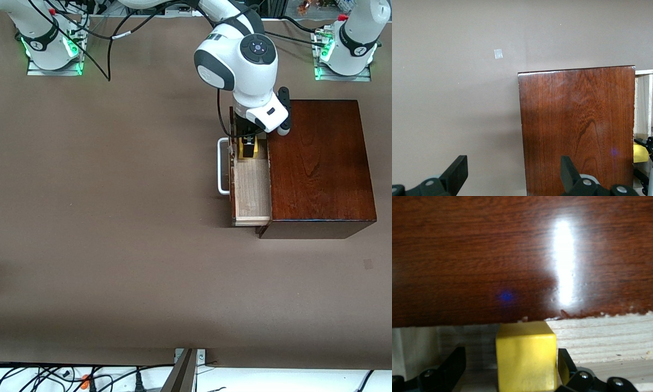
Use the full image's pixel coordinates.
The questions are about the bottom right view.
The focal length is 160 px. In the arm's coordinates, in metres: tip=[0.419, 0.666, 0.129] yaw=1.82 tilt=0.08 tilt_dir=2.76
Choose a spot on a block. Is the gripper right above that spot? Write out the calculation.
Block: pixel (526, 355)
Spot straight below the gripper: (513, 352)
Gap right in the image: about 0.011 m
Gap up in the image: about 0.011 m
Image right, in the arm's axes = (cos(yaw), sin(yaw)) = (cos(1.82), sin(1.82)) = (-0.247, 0.969)
Image up, in the arm's axes = (-sin(yaw), cos(yaw)) = (-0.969, -0.247)
Move = gap right * image right + gap up * image up = 0.011 * (-0.247, 0.969) + 0.011 * (-0.969, -0.247) = (-0.013, 0.008) m
New position = tip + move = (0.419, 0.666) + (-0.013, 0.008) = (0.406, 0.674) m
Distance to move = sqrt((-0.013)^2 + 0.008^2) = 0.015 m
Lined up (within 0.02 m)? 0.015 < 0.02, so yes
